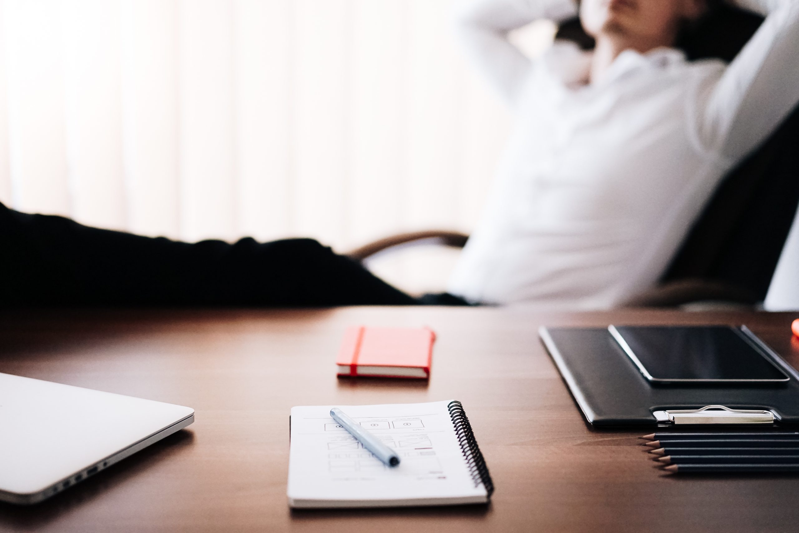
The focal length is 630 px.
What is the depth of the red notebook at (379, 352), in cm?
76.3
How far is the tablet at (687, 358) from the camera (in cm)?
76.6
